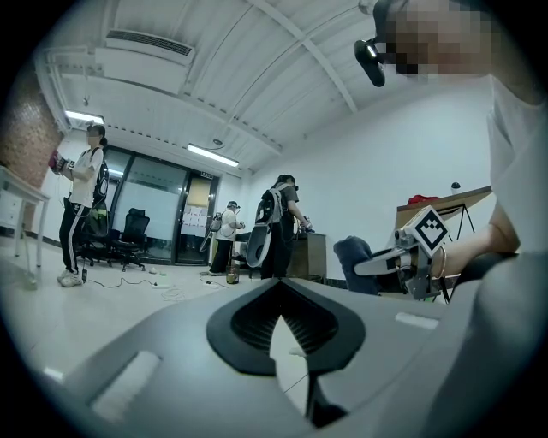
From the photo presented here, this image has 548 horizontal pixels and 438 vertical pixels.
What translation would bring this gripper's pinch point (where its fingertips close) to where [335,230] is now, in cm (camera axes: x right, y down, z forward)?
(83.5, 14.2, 165.7)

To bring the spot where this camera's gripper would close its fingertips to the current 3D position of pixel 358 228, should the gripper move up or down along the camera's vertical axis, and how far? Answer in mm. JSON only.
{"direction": "down", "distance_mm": 102}

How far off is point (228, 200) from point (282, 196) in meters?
2.639

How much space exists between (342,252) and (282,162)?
3055mm

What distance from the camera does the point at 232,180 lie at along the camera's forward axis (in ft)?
12.678

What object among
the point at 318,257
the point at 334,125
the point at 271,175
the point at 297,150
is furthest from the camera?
the point at 271,175

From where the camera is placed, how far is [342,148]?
73.67 inches

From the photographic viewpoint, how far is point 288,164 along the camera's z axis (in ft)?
9.040

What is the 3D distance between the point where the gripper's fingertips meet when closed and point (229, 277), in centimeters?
203.9

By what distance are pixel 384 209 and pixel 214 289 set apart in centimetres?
236.1

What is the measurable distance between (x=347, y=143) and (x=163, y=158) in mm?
4399

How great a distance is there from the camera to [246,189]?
3802 millimetres

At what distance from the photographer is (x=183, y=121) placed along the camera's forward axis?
198.1cm

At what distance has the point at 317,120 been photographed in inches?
85.33

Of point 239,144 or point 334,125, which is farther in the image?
point 239,144

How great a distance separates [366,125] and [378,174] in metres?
0.935

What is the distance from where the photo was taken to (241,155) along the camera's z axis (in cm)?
326.2

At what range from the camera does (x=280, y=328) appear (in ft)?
2.381

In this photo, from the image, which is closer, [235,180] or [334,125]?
[334,125]

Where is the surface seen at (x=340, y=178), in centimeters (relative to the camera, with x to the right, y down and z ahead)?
(98.5, -60.2, 184.4)

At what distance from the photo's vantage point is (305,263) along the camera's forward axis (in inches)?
57.99

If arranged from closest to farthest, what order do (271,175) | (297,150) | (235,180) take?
(297,150), (271,175), (235,180)

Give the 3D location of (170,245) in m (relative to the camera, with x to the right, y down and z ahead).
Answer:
(-2.658, 0.727, 2.671)

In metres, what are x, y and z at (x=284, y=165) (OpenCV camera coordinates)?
(0.182, -1.199, 2.871)

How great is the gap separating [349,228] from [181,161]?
13.870ft

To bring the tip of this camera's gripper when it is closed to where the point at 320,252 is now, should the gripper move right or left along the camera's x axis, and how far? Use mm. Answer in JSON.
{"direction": "right", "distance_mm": 589}

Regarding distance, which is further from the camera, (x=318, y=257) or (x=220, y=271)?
(x=220, y=271)
